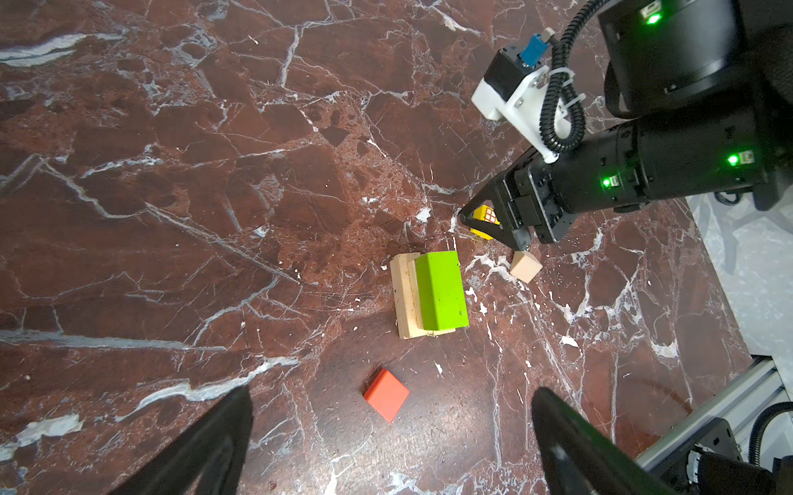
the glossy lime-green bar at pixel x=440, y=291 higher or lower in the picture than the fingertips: higher
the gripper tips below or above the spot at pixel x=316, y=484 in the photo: above
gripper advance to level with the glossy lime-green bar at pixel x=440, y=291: 128 millimetres
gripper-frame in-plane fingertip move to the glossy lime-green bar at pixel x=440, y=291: 40 millimetres right / 46 millimetres down
